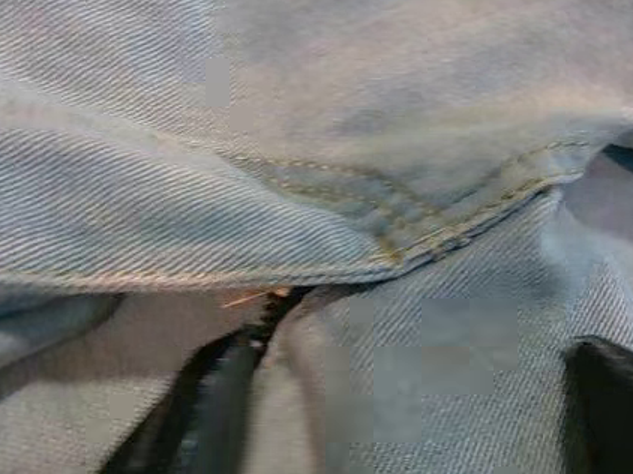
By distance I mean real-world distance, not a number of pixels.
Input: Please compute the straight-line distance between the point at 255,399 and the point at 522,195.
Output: 6.0 cm.
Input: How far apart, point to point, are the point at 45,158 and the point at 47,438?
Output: 4.7 cm.
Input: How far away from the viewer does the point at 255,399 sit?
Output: 10.1 cm.
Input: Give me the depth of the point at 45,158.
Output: 10.2 cm.
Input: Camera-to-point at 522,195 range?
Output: 11.0 cm.
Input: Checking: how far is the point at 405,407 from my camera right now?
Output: 9.9 cm.
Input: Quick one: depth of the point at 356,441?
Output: 9.8 cm.
